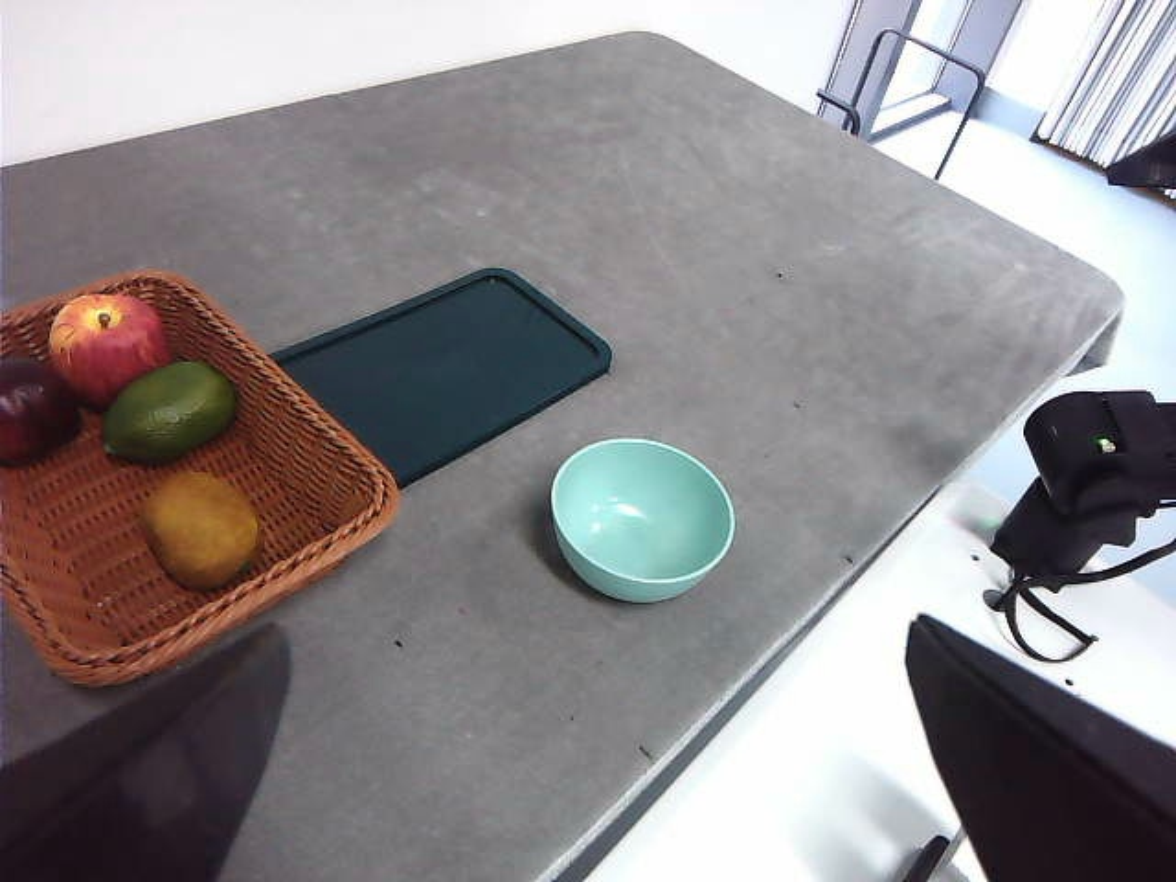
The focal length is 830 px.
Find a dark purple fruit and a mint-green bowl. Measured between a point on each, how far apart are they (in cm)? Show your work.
Dark purple fruit: at (39, 405), depth: about 51.3 cm
Mint-green bowl: at (644, 513), depth: about 59.5 cm
Offset across the image: about 38.2 cm
Depth offset = 59.5 - 51.3 = 8.2 cm
Total distance = sqrt(offset across the image^2 + depth offset^2) = sqrt(38.2^2 + 8.2^2) = 39.1 cm
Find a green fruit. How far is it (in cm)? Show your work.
Position in the image: (177, 405)
Edges: (147, 373), (185, 450)
Span in pixels = sqrt((185 - 147)^2 + (450 - 373)^2) = 86 px
Real span: about 5.5 cm
Distance = focal length * real span / span in pixels = 830 * 5.5 / 86 = 53.1 cm
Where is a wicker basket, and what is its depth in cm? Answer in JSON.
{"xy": [103, 614], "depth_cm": 47.3}
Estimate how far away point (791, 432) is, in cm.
69.7
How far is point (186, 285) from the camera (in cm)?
60.2
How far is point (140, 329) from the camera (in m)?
0.55
